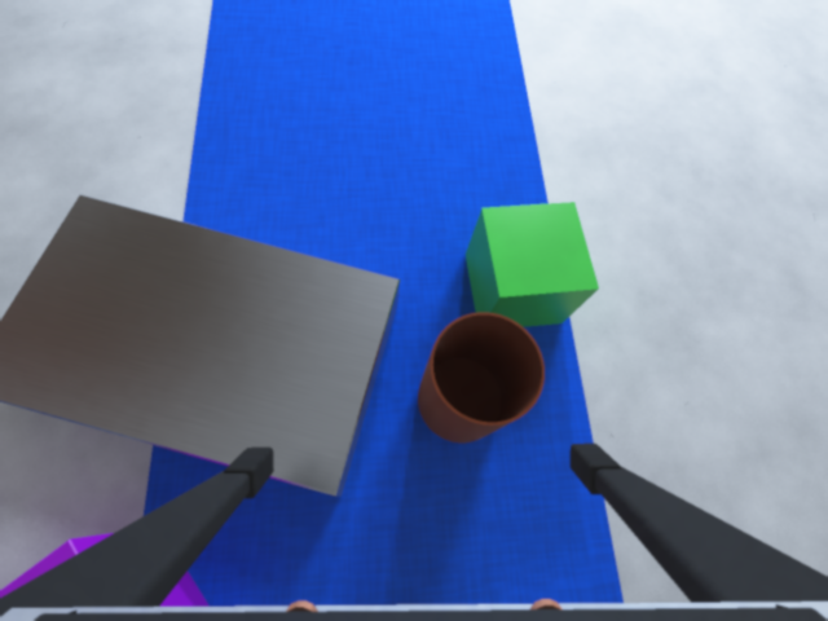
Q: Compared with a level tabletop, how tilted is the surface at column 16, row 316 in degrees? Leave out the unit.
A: 0
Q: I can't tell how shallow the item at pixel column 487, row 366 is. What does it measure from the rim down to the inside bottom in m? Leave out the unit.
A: 0.070
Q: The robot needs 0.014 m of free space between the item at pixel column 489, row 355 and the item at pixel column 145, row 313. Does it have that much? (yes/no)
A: yes
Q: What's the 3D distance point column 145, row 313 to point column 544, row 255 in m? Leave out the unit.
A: 0.205
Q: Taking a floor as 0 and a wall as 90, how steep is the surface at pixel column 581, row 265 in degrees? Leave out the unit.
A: 0
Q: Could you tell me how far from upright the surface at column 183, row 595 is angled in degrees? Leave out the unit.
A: 0
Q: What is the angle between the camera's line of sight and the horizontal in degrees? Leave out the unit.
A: 68
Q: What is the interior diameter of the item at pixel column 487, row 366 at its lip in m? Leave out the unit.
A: 0.047
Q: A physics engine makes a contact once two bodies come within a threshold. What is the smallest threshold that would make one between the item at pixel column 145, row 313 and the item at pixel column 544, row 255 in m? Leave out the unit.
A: 0.047
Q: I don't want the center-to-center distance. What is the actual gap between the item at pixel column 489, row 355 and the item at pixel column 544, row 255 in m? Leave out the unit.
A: 0.019
